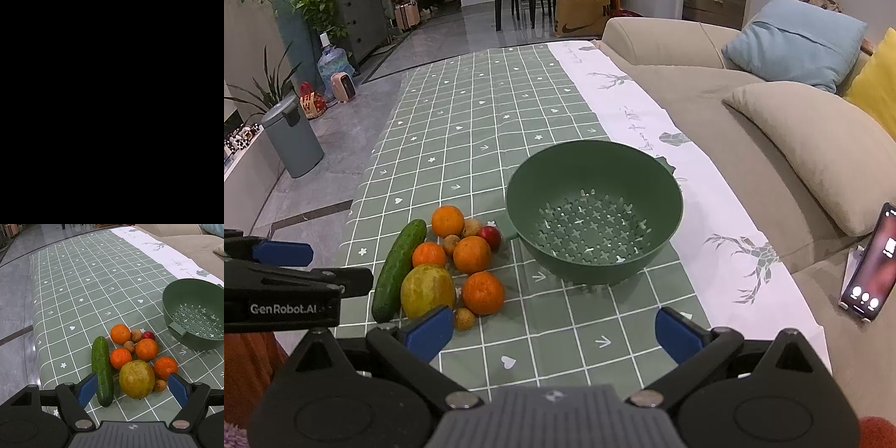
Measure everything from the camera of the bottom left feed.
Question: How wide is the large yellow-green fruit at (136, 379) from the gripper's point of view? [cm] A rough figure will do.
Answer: Best guess: 6 centimetres.

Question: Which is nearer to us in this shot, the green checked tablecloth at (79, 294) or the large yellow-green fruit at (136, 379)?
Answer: Should be the large yellow-green fruit.

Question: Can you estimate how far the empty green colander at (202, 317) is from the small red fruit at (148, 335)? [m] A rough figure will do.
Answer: Approximately 0.17 metres.

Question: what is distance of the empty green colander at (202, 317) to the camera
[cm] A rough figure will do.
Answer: About 42 centimetres from the camera.

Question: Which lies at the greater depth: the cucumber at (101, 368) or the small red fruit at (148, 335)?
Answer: The small red fruit is deeper.

